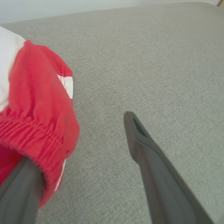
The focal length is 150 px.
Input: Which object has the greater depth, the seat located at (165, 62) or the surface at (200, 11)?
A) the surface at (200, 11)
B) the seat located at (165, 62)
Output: A)
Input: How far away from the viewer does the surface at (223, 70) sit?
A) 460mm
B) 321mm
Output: B)
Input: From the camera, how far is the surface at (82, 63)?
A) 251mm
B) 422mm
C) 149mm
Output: A)
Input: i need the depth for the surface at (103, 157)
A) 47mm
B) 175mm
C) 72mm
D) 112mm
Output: B)
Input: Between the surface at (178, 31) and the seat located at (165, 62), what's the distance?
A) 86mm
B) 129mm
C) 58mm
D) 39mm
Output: B)
